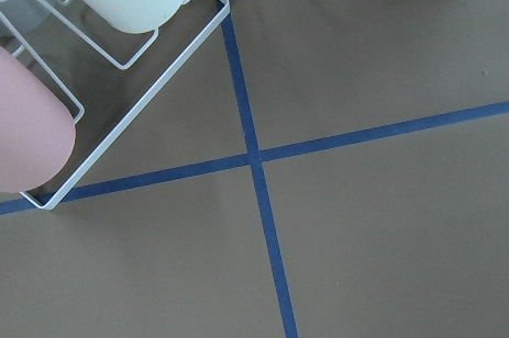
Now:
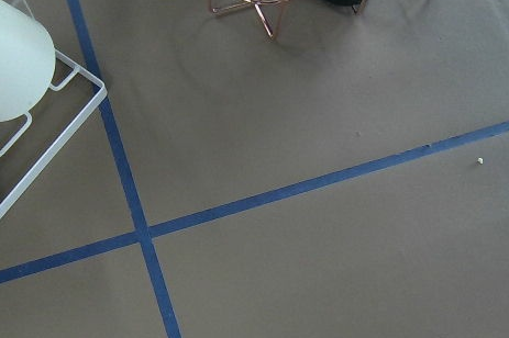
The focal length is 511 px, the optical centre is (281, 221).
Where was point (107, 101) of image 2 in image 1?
[229, 19]
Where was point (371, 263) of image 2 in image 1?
[478, 211]
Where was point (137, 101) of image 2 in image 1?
[259, 21]
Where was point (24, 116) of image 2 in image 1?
[153, 30]
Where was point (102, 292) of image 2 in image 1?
[213, 209]
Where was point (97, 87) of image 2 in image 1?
[221, 3]
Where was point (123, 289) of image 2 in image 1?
[232, 208]
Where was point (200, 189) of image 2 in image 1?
[313, 117]
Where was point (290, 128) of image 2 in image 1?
[412, 61]
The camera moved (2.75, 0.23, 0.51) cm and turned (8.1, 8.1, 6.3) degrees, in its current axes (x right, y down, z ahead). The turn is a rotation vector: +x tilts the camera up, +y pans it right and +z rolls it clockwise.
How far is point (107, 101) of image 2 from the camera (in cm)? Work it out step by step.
Match in image 1: (229, 19)
Lens distortion: small
With the camera's turn undone = (229, 19) rotated by (-8.1, -8.1, -6.3) degrees = (141, 105)
Parallax in x = 141 - 107 = 34 px
Pixels from centre = 141 - 281 = -140 px
Depth = (focal length × move right - pixels from centre × move ahead) / parallax = (511 × 2.75 - (-140) × 0.51) / 34 = (1405.25 - (-71.4)) / 34 = 1476.65 / 34 = 43.4 cm
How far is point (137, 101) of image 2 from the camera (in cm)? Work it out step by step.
Match in image 1: (259, 21)
Lens distortion: small
With the camera's turn undone = (259, 21) rotated by (-8.1, -8.1, -6.3) degrees = (171, 105)
Parallax in x = 171 - 137 = 34 px
Pixels from centre = 171 - 281 = -110 px
Depth = (focal length × move right - pixels from centre × move ahead) / parallax = (511 × 2.75 - (-110) × 0.51) / 34 = (1405.25 - (-56.1)) / 34 = 1461.35 / 34 = 43.0 cm
